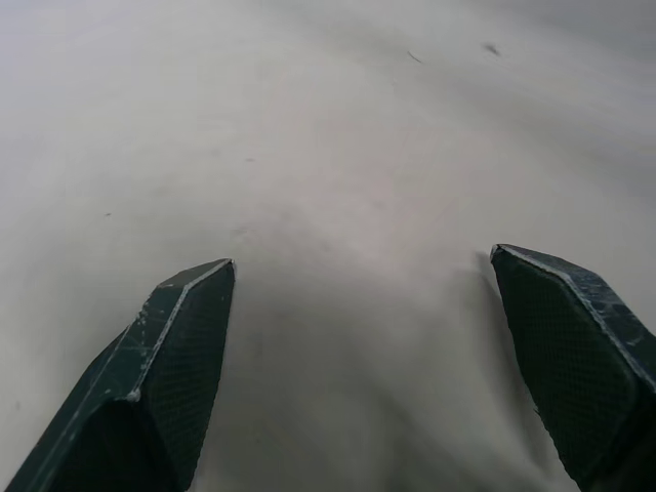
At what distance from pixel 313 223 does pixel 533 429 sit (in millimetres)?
74

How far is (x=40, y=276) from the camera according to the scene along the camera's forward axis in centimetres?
11.0

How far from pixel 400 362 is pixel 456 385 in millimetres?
13

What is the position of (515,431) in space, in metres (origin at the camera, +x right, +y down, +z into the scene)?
(0.040, 0.039, 0.085)

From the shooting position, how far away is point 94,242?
0.117 m

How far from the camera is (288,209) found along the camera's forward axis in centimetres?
12.0

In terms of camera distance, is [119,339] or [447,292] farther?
[447,292]

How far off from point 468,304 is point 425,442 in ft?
0.113

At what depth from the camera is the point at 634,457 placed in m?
0.060

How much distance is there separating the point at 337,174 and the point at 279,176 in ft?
0.060

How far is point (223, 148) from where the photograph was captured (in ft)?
0.437

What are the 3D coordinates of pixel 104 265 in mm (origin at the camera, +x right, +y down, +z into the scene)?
(-63, 5, 113)

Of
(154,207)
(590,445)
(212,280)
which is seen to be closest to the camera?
(590,445)

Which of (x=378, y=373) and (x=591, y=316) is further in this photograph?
(x=378, y=373)

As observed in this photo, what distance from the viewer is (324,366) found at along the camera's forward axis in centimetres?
9.5

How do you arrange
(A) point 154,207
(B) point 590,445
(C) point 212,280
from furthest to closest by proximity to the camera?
(A) point 154,207
(C) point 212,280
(B) point 590,445

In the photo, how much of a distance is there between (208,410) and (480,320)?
6.5 centimetres

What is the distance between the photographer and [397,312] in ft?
0.331

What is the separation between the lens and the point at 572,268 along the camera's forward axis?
7.5cm

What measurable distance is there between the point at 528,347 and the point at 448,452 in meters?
0.028

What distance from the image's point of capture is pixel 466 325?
3.86 inches

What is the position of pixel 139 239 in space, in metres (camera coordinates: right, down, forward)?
(-0.055, -0.002, 0.117)

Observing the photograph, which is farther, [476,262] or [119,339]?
[476,262]
